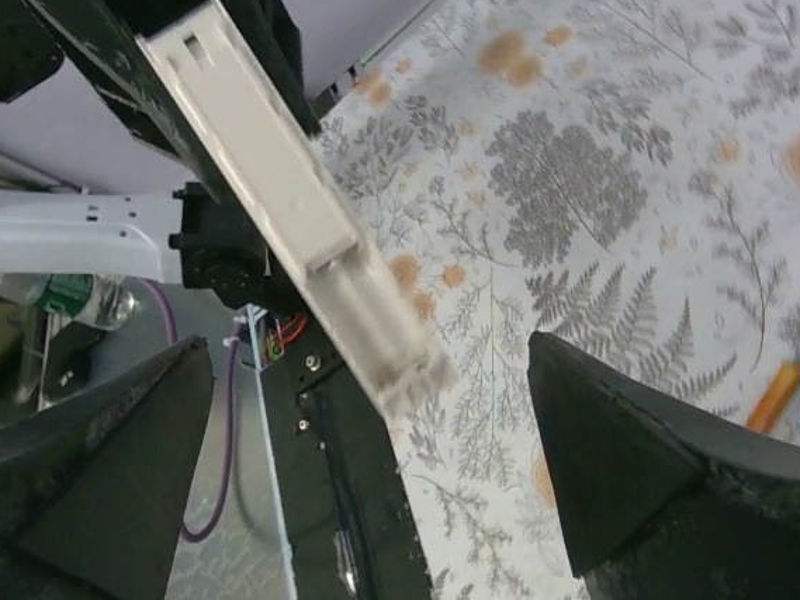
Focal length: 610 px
(1) My fingers vs the orange battery at pixel x=786, y=378: how far apart, left to right?
(1) right by 21.2 cm
(2) left by 21.2 cm
Solution: (1) right by 21.2 cm
(2) How far forward is the orange battery at pixel x=786, y=378, measured from the fingertips along where the gripper points?
(1) 4.6 cm
(2) 7.3 cm
Solution: (2) 7.3 cm
